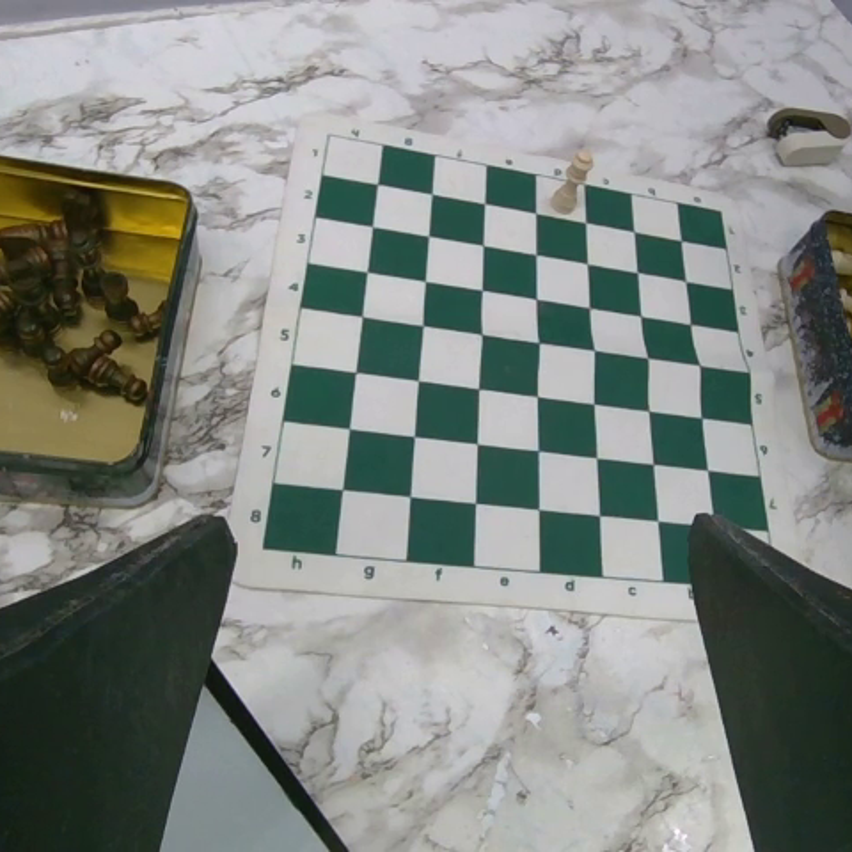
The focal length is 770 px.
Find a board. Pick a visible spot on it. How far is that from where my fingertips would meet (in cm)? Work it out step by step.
Where the fingertips would meet: pixel (458, 533), depth ≈ 14.9 cm
Board: pixel (506, 425), depth ≈ 46.1 cm
Ahead = object depth - fingertip depth = 46.1 - 14.9 = 31.2 cm
Right of the fingertips ≈ 1.4 cm
Down from the fingertips ≈ -2.5 cm
Straight-line distance = sqrt(ahead^2 + right^2 + down^2) = sqrt(31.2^2 + 1.4^2 + (-2.5)^2) = 31.3 cm
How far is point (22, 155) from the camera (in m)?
0.462
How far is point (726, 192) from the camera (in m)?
0.602
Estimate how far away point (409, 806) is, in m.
0.362
